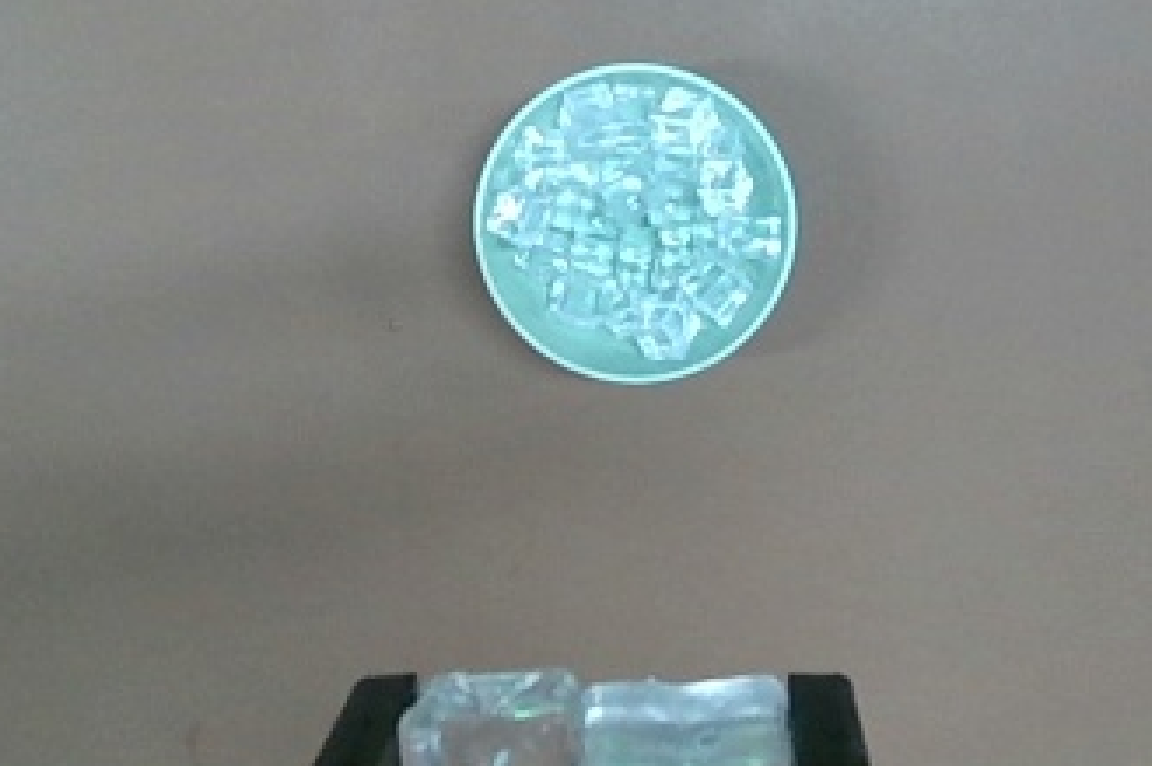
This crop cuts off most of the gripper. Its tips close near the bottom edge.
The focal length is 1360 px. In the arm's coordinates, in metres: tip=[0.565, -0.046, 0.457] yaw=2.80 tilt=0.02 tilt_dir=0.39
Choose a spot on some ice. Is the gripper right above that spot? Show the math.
Ice: pixel (484, 743)
Where the gripper would land: (601, 743)
Gap right in the picture ~ -0.012 m
Gap up in the picture ~ 0.010 m
Picture right, in the arm's axes = (cos(yaw), sin(yaw)) = (cos(2.80), sin(2.80)) = (-0.942, 0.335)
Picture up, in the arm's axes = (-sin(yaw), cos(yaw)) = (-0.335, -0.942)
Move = gap right * picture right + gap up * picture up = -0.012 * (-0.942, 0.335) + 0.010 * (-0.335, -0.942) = (0.008, -0.013) m
New position = tip + move = (0.565, -0.046) + (0.008, -0.013) = (0.573, -0.059) m
Distance to move = sqrt(0.008**2 + (-0.013)**2) = 0.015 m
Lined up (within 0.02 m)? 0.015 < 0.02, so yes
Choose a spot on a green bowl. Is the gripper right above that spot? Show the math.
Green bowl: pixel (586, 351)
Where the gripper would land: (601, 743)
Gap right in the picture ~ -0.037 m
Gap up in the picture ~ -0.036 m, after correcting for the viewing angle (in raw pixels, the point is above the landing spot)
Picture right, in the arm's axes = (cos(yaw), sin(yaw)) = (cos(2.80), sin(2.80)) = (-0.942, 0.335)
Picture up, in the arm's axes = (-sin(yaw), cos(yaw)) = (-0.335, -0.942)
Move = gap right * picture right + gap up * picture up = -0.037 * (-0.942, 0.335) + (-0.036) * (-0.335, -0.942) = (0.047, 0.022) m
New position = tip + move = (0.565, -0.046) + (0.047, 0.022) = (0.612, -0.024) m
Distance to move = sqrt(0.047**2 + 0.022**2) = 0.052 m
Lined up (within 0.02 m)? 0.052 >= 0.02, so no
